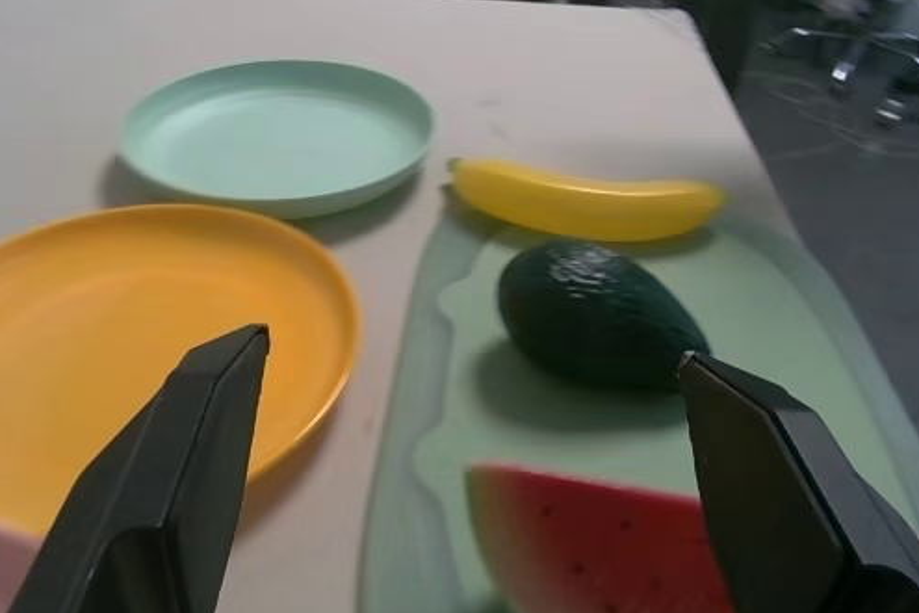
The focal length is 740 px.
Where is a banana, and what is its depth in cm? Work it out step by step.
Location: (546, 201)
Endpoints: (456, 190), (709, 217)
Span in pixels = √((709 − 456)² + (217 − 190)²) = 254 px
Real span ≈ 13.6 cm
Distance from the camera = focal length × real span ÷ span in pixels = 740 × 13.6 ÷ 254 = 39.6 cm
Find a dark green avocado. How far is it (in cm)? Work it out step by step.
Location: (591, 318)
Endpoints: (557, 375), (638, 266)
Span in pixels = √((638 − 557)² + (375 − 266)²) = 136 px
Real span ≈ 5.4 cm
Distance from the camera = focal length × real span ÷ span in pixels = 740 × 5.4 ÷ 136 = 29.4 cm
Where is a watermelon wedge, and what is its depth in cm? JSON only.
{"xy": [604, 565], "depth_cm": 19.4}
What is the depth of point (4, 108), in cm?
50.2
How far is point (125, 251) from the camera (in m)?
0.366
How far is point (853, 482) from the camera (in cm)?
8.7
